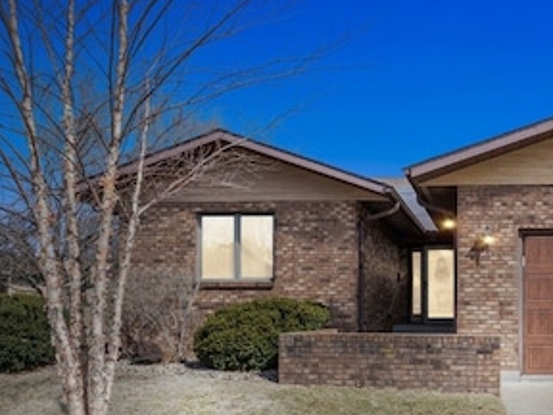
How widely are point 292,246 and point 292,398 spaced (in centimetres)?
515

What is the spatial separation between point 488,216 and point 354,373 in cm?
348

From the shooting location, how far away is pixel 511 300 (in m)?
10.2

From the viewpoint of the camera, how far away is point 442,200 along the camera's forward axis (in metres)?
12.2

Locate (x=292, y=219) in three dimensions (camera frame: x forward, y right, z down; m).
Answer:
(13.08, 0.35, 0.26)

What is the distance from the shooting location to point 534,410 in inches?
298

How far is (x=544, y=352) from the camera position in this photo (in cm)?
1008

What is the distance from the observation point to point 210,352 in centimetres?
1066

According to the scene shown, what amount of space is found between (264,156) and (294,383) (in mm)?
5162

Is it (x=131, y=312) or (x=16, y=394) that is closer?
(x=16, y=394)

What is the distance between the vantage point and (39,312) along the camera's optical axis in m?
12.0

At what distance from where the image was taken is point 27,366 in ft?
38.8

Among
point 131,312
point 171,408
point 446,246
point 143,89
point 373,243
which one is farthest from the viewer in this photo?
point 446,246

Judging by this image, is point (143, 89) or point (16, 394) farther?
point (16, 394)

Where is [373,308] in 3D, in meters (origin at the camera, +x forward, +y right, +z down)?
(14.35, 2.13, 2.21)

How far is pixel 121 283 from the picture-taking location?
614 centimetres

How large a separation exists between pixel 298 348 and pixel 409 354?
1562 millimetres

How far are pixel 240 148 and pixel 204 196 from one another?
1.20 metres

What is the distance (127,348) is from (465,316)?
620 cm

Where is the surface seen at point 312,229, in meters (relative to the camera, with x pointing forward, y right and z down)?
(12.96, 0.71, 0.44)

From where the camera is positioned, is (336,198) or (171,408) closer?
(171,408)

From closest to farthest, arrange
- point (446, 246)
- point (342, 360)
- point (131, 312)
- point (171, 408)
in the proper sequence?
point (171, 408) → point (342, 360) → point (131, 312) → point (446, 246)

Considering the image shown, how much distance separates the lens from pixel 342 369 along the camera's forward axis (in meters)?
9.07
